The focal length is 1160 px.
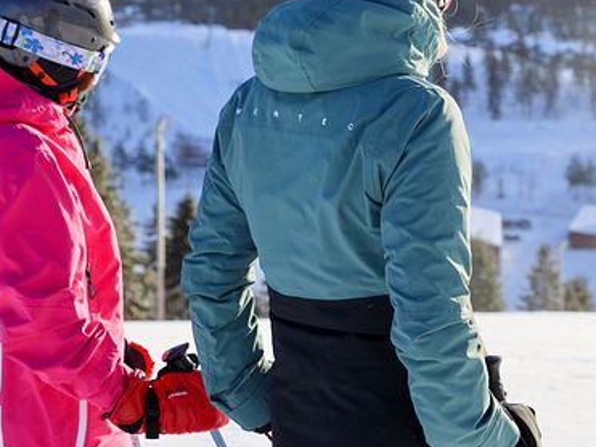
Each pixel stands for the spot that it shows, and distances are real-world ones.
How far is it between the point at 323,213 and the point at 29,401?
663 millimetres

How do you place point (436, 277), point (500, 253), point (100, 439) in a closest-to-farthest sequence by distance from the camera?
point (436, 277) → point (100, 439) → point (500, 253)

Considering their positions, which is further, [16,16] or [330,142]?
[16,16]

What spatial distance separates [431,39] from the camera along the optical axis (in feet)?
5.36

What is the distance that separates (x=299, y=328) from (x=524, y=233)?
6524cm

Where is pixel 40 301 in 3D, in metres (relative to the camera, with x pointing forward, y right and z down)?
(1.82, -0.40, 0.12)

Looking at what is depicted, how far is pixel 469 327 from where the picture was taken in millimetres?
1544

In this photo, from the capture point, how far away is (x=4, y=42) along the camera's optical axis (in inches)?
83.2

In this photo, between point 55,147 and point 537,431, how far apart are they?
89 cm

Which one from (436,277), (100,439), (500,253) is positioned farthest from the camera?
(500,253)

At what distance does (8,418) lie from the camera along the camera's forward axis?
194 cm

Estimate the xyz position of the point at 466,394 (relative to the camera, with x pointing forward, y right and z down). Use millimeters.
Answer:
(1540, 224, 227)

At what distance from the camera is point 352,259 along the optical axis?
63.0 inches

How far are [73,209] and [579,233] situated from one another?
2396 inches

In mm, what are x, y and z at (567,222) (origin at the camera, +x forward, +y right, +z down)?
(70889, 16616, -40)

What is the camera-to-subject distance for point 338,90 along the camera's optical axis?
62.8 inches

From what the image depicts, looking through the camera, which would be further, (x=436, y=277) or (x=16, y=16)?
(x=16, y=16)

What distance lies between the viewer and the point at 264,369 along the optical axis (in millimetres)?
1923

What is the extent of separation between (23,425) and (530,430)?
828mm

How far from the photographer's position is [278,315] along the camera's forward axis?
174cm

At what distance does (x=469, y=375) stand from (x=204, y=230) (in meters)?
0.52

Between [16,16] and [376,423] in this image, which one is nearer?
[376,423]

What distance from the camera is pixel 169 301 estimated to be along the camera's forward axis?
78.8ft
